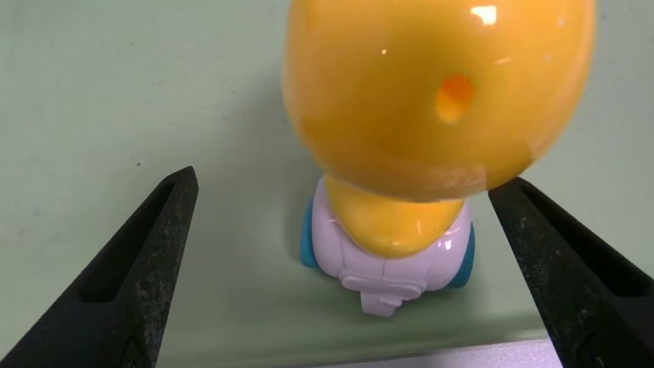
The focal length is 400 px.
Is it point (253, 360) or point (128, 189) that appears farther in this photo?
point (128, 189)

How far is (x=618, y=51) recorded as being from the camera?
0.560 feet

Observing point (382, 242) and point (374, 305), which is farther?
point (374, 305)

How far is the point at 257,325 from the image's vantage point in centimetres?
14.5

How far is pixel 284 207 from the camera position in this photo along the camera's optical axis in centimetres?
15.9

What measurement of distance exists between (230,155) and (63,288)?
0.285 ft

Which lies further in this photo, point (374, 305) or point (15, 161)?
point (15, 161)

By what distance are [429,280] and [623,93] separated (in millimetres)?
121

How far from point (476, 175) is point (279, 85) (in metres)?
0.13

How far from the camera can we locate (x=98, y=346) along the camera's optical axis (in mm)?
63

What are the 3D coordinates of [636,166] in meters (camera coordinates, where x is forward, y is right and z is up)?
(0.155, 0.119, 0.007)

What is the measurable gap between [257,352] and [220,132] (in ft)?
0.30

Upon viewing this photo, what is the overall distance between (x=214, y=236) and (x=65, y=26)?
0.14 meters

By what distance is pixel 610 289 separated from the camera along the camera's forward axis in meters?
0.08

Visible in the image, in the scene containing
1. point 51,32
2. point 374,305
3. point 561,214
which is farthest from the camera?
point 51,32

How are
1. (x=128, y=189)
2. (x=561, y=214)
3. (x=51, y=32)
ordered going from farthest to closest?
(x=51, y=32)
(x=128, y=189)
(x=561, y=214)

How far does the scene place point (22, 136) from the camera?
17.8cm

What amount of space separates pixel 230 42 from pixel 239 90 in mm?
27

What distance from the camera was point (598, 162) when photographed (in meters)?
0.16

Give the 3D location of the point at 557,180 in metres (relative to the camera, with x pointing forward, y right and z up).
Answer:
(0.155, 0.089, 0.001)

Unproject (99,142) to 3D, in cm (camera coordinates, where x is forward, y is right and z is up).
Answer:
(17.4, -10.3, 1.9)

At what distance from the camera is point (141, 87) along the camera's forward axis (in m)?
0.18

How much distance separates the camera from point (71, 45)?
0.632ft
